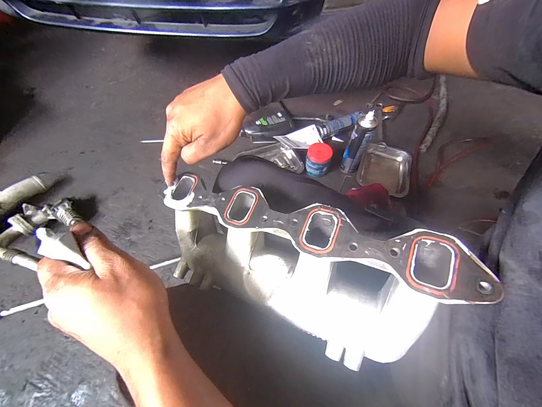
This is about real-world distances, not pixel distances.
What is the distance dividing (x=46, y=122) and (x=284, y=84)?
1.347 meters

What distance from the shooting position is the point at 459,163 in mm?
950

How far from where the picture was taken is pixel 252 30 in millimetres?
624

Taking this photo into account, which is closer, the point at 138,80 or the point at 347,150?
the point at 347,150

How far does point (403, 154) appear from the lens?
94.4cm

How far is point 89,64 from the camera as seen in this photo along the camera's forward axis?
127.8 centimetres

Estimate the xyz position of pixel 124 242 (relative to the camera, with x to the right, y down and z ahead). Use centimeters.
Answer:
(-49.5, 13.3, 77.6)

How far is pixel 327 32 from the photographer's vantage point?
27.6cm

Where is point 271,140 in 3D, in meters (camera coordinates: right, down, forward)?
(0.001, -0.271, 0.997)

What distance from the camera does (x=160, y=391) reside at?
174 mm

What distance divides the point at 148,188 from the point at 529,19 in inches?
38.41

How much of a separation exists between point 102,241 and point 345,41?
0.348 m

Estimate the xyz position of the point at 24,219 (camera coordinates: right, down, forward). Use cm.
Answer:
(-77.9, 5.1, 72.7)

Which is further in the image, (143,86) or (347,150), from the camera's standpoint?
(143,86)

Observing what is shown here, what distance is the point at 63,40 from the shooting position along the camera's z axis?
4.051 feet

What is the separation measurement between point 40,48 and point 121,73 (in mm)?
392

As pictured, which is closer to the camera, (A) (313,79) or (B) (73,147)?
(A) (313,79)

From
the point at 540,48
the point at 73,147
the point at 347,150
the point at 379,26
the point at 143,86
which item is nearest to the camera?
the point at 540,48

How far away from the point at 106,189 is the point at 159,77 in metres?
0.728

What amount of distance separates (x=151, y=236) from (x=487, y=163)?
1335mm

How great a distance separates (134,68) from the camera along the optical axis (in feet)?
4.137

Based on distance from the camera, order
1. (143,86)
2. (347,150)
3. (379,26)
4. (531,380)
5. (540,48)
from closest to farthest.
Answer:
(531,380) < (540,48) < (379,26) < (347,150) < (143,86)

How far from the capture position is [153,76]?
125.0 centimetres
